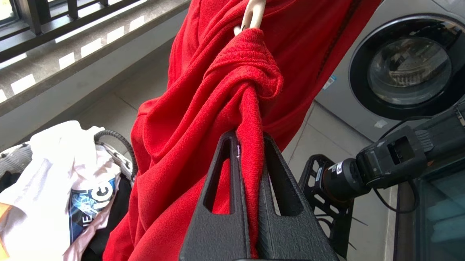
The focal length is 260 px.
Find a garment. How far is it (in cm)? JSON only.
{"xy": [59, 196], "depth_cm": 54.1}
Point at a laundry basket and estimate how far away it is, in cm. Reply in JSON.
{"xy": [13, 160], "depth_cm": 56.5}
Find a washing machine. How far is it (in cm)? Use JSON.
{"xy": [404, 74], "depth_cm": 127.1}
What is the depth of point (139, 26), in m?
0.995
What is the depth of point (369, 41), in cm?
118.6
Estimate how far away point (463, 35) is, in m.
0.964
